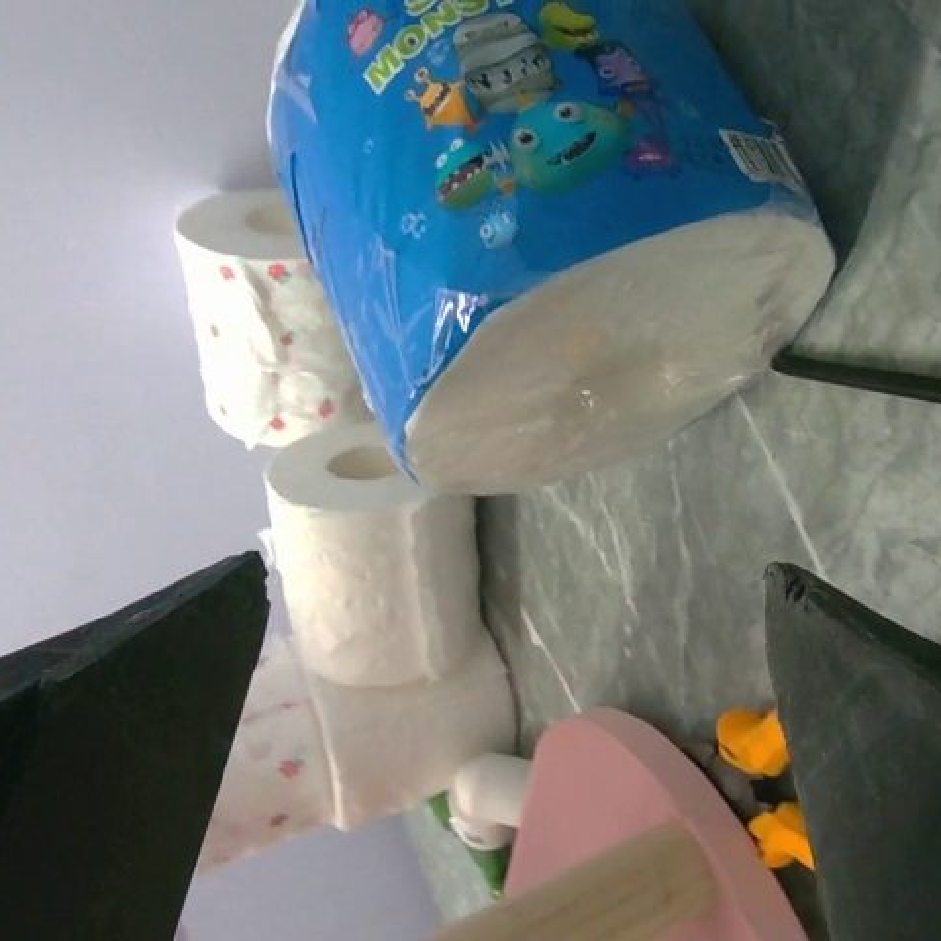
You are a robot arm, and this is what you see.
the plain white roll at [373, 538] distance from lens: 387 millimetres
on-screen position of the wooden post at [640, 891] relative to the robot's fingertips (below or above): below
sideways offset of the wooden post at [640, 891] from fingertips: right 35 millimetres
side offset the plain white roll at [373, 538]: left 72 millimetres
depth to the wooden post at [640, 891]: 255 millimetres
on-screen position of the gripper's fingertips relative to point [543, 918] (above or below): above
